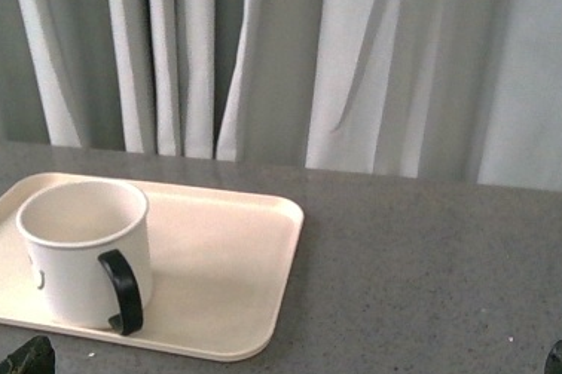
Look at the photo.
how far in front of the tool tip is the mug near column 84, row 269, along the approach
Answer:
In the gripper's forward direction, the gap from the tips to the mug near column 84, row 269 measures 10.5 in.
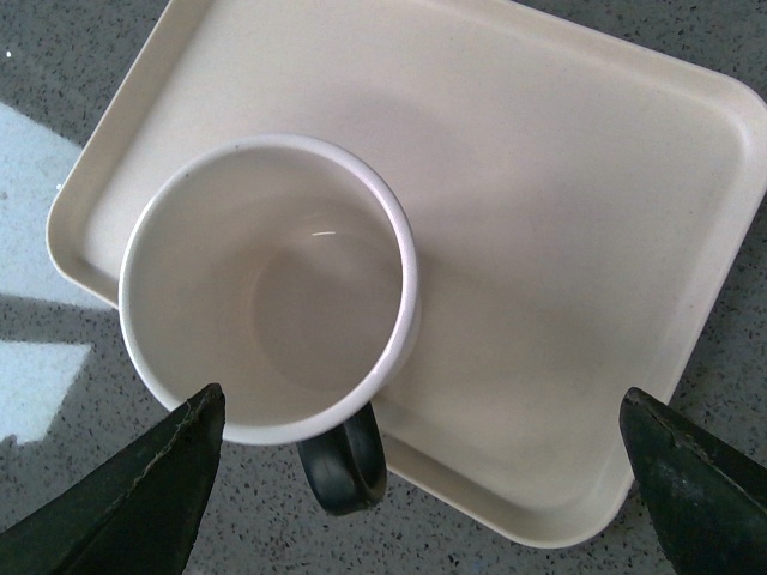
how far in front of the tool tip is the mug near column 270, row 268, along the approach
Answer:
In the gripper's forward direction, the gap from the tips to the mug near column 270, row 268 measures 5.1 in.
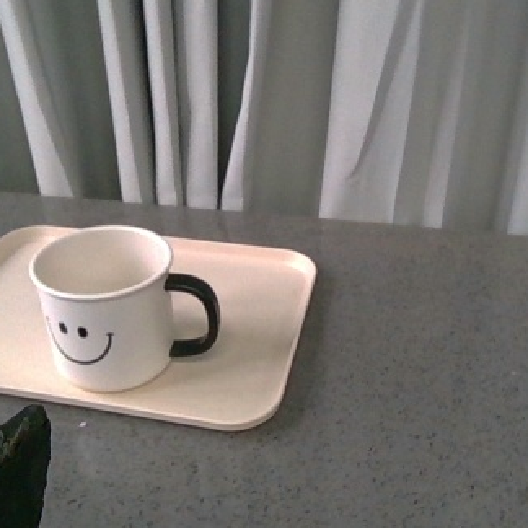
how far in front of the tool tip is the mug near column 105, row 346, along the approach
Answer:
In the gripper's forward direction, the gap from the tips to the mug near column 105, row 346 measures 10.6 in.
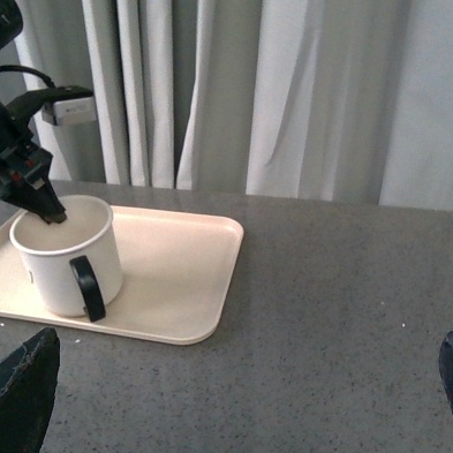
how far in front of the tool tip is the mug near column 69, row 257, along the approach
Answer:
In the gripper's forward direction, the gap from the tips to the mug near column 69, row 257 measures 10.4 in.
